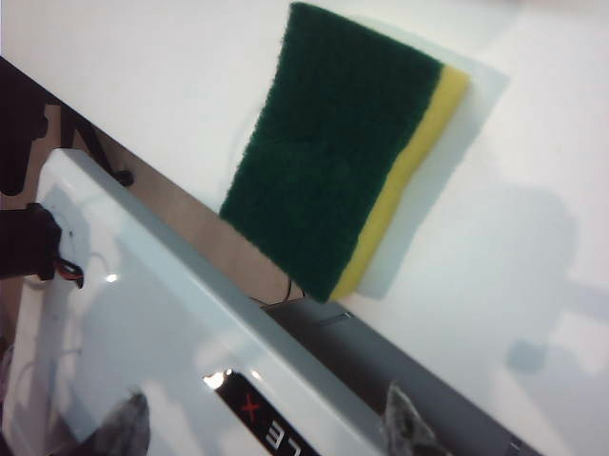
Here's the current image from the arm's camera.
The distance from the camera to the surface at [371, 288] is 0.195 metres.
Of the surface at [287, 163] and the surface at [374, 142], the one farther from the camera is the surface at [287, 163].
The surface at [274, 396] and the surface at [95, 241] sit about 0.208 metres from each other.
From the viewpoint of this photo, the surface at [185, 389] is 0.294 metres away.
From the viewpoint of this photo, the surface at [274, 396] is 0.244 metres away.
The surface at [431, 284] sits 0.177 metres from the camera.
